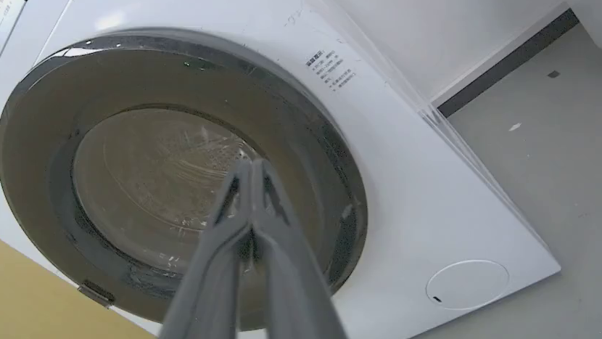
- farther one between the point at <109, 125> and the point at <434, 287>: the point at <434, 287>
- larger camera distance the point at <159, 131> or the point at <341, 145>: the point at <159, 131>
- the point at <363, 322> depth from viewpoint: 62.5 centimeters
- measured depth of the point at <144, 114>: 42.8 centimeters
